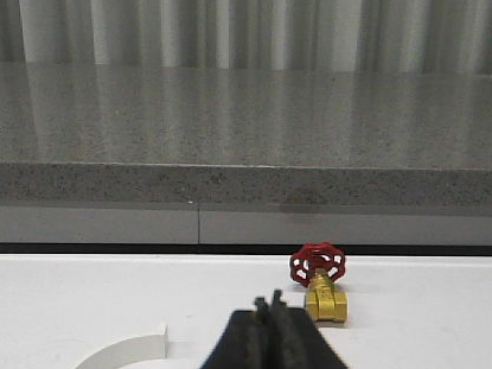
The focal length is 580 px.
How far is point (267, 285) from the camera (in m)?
0.54
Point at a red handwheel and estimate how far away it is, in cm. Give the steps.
Location: (315, 256)
Edges: (291, 266), (344, 261)
Apparent size = sqrt((344 - 291)^2 + (266 - 261)^2) = 53 px
True size ≈ 4.8 cm
Distance = focal length * true size / apparent size = 580 * 4.8 / 53 = 52.5 cm
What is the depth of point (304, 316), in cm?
11.9
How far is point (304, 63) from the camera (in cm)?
113.7
